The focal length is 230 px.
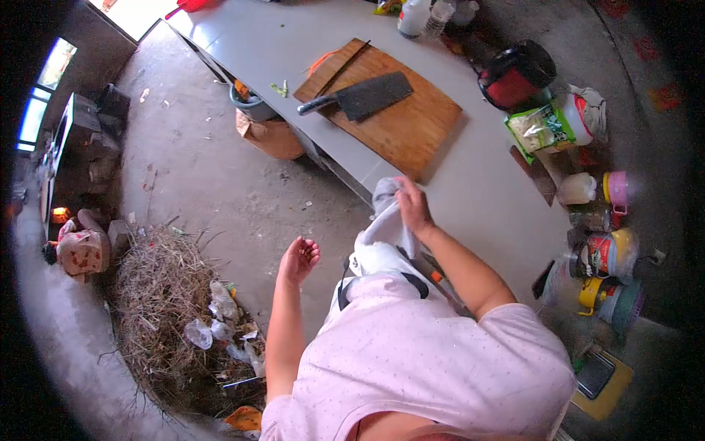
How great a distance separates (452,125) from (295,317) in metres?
0.62

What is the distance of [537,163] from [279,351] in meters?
0.92

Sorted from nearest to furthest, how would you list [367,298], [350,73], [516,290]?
[367,298] < [350,73] < [516,290]

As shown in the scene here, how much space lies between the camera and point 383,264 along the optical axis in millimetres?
644

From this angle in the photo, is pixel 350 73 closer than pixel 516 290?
Yes

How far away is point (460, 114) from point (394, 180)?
13.73 inches

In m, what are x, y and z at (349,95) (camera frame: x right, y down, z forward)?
(-0.019, -0.309, 0.524)

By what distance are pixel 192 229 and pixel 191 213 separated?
0.372 feet

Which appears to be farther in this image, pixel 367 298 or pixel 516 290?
pixel 516 290

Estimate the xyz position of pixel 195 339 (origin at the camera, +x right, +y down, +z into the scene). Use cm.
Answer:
(-102.3, 78.7, 98.9)

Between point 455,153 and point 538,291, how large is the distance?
60.9 cm

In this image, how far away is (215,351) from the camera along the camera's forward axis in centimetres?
107.1

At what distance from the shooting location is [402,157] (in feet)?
1.79

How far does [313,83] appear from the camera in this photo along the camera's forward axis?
1.718ft

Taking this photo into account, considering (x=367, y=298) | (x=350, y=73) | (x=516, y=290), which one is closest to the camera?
(x=367, y=298)

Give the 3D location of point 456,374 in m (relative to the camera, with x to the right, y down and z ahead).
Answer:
(0.095, 0.153, 0.159)

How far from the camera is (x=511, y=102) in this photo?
0.55 m

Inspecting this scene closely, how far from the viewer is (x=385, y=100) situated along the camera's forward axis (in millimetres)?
530

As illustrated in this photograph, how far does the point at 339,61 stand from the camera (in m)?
0.52

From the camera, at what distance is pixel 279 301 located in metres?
0.42

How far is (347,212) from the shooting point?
4.266 feet

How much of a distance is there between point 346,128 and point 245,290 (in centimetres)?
125.1
